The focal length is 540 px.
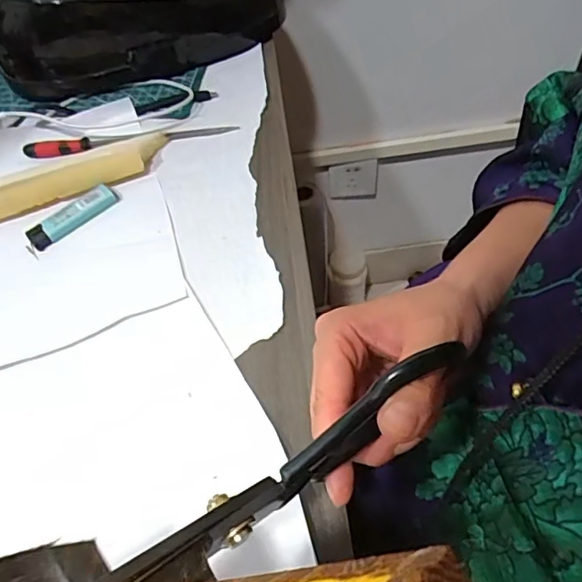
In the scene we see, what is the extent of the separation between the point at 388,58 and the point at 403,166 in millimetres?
231

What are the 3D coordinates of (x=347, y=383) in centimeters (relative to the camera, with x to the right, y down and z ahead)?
(2.8, 4.6, 26.5)

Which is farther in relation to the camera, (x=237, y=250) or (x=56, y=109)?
(x=56, y=109)

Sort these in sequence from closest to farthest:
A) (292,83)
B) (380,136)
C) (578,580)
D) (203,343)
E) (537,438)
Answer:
(578,580), (537,438), (203,343), (292,83), (380,136)

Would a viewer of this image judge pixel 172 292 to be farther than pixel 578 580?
Yes

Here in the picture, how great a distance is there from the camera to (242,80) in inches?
22.69

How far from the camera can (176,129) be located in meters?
0.524

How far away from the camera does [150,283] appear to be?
405mm

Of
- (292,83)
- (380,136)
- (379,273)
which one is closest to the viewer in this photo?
(292,83)

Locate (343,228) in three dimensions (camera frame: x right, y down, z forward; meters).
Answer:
(0.112, -0.136, 1.164)

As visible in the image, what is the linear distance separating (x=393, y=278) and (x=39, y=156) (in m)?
0.964

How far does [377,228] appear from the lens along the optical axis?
1204 millimetres

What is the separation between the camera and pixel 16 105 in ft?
1.943

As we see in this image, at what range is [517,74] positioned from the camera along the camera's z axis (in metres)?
0.929

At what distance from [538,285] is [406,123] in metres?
0.806

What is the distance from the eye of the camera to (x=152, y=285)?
0.404 metres

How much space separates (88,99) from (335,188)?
0.574 metres

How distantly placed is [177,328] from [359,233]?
0.861 m

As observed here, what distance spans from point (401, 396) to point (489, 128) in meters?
0.929

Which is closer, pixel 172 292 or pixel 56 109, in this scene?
pixel 172 292

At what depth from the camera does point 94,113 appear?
20.94 inches

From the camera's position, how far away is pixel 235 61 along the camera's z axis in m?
0.598

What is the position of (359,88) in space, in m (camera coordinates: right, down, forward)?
(0.118, -0.349, 0.935)
